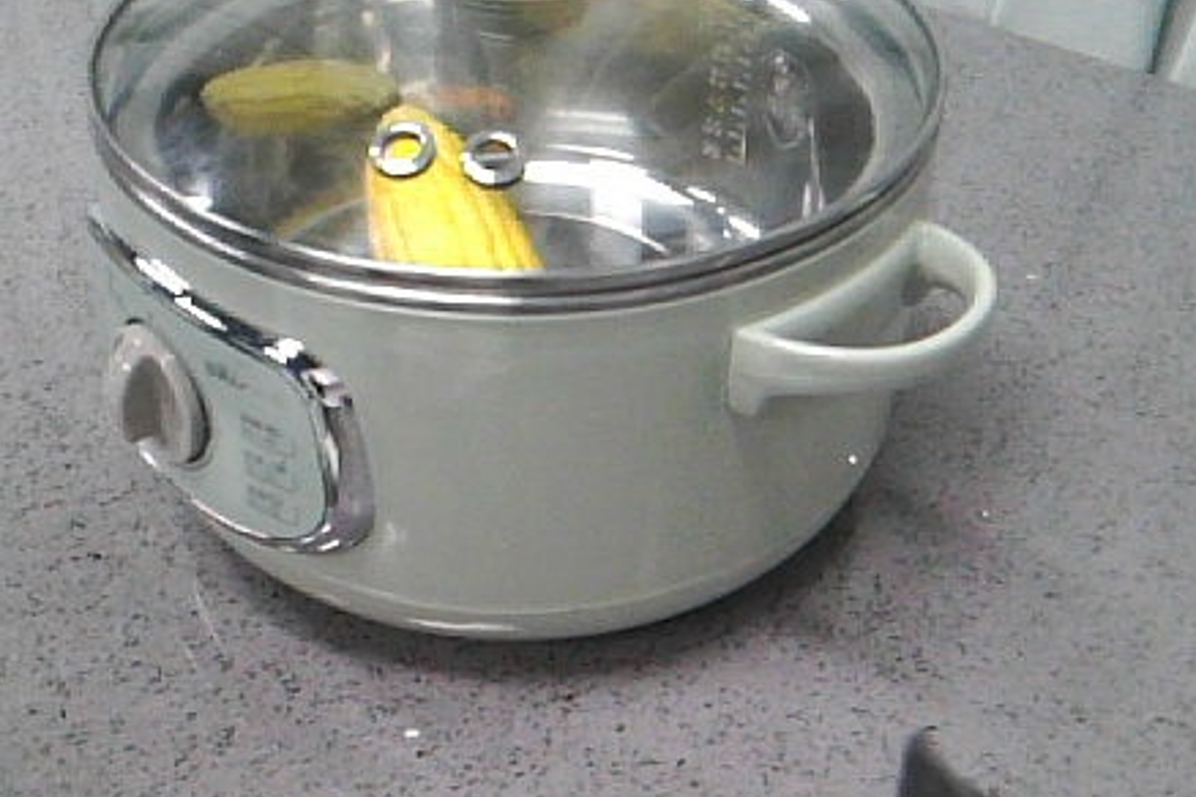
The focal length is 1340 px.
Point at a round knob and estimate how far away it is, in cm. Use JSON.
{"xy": [157, 408], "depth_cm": 35.7}
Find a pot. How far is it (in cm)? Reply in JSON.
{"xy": [569, 440], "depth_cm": 32.7}
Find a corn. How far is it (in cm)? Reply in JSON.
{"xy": [241, 102], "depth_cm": 41.4}
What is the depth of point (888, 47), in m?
0.383
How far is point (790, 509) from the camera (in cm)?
37.6
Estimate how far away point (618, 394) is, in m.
0.319
